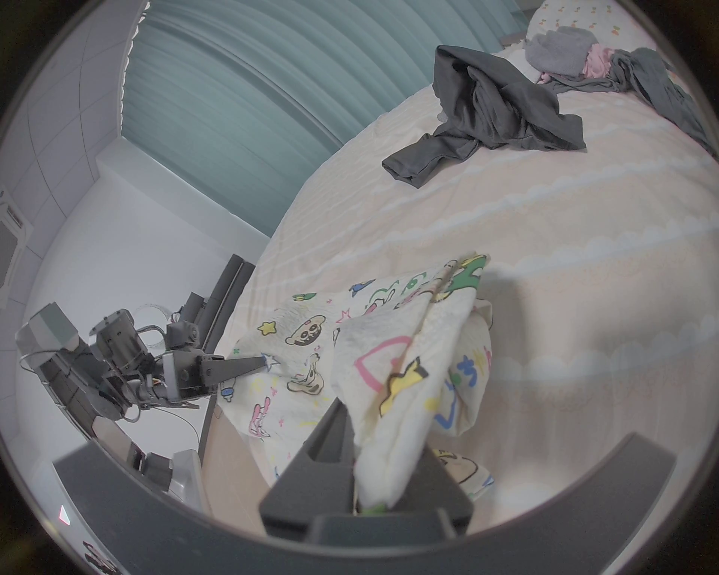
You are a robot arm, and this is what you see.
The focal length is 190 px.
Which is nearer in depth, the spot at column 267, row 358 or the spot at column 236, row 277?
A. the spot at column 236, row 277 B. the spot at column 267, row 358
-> B. the spot at column 267, row 358
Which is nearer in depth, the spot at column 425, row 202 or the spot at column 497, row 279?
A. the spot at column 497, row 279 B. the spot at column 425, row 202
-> A. the spot at column 497, row 279
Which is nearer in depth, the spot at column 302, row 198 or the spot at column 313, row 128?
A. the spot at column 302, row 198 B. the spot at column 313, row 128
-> A. the spot at column 302, row 198
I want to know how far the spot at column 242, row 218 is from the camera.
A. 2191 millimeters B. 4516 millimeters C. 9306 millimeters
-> A. 2191 millimeters
